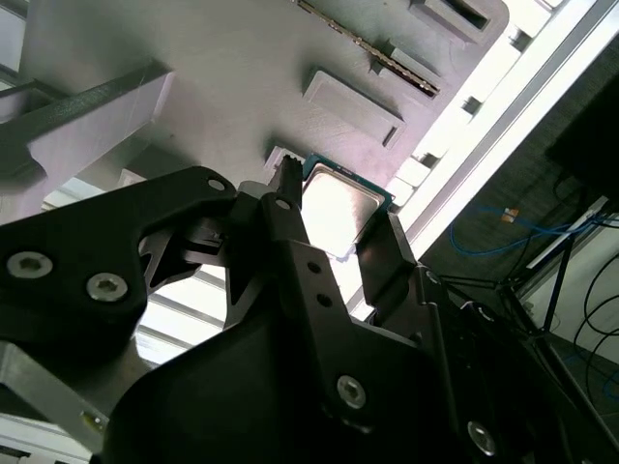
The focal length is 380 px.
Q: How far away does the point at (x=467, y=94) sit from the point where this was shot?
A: about 221 mm
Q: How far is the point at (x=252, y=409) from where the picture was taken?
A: about 64 mm
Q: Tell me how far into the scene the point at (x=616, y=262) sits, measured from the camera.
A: about 1147 mm
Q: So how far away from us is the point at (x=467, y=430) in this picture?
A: about 69 mm
